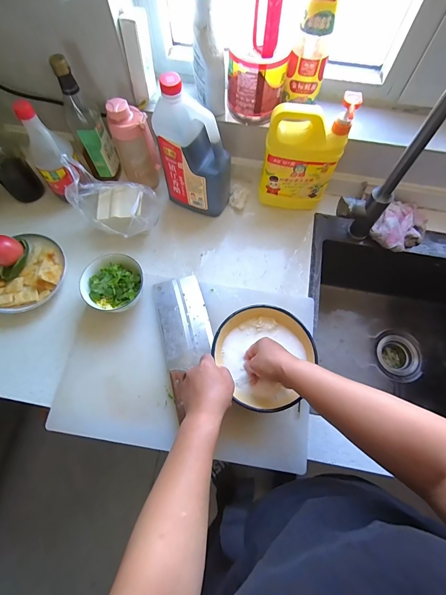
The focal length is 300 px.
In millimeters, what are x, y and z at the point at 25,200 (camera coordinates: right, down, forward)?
(-481, -236, 734)

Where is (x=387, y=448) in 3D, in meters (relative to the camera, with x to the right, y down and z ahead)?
(0.176, 0.161, 0.321)

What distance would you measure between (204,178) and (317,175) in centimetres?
23.0

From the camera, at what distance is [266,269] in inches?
25.82

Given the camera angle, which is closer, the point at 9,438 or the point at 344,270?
the point at 344,270

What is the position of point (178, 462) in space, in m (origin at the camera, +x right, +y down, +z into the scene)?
(-0.052, 0.193, 0.352)

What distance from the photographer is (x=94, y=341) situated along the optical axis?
0.590 metres

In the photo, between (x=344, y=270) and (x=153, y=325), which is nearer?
(x=153, y=325)

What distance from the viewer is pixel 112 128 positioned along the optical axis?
1.915 ft

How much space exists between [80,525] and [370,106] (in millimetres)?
1793

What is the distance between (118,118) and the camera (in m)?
0.580

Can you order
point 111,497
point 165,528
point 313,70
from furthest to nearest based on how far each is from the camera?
point 111,497, point 313,70, point 165,528

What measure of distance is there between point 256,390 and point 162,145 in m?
0.482

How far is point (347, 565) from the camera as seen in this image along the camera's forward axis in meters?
0.207

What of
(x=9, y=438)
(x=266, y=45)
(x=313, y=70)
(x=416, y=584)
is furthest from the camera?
(x=9, y=438)

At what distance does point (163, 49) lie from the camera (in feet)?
2.075

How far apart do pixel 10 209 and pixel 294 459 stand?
33.09 inches

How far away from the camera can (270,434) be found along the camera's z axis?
0.518 m

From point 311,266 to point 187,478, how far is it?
0.483m

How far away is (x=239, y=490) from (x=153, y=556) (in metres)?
0.249

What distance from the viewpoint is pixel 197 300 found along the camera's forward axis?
24.00 inches

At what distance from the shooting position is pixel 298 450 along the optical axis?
1.691 feet

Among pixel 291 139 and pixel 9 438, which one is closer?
pixel 291 139
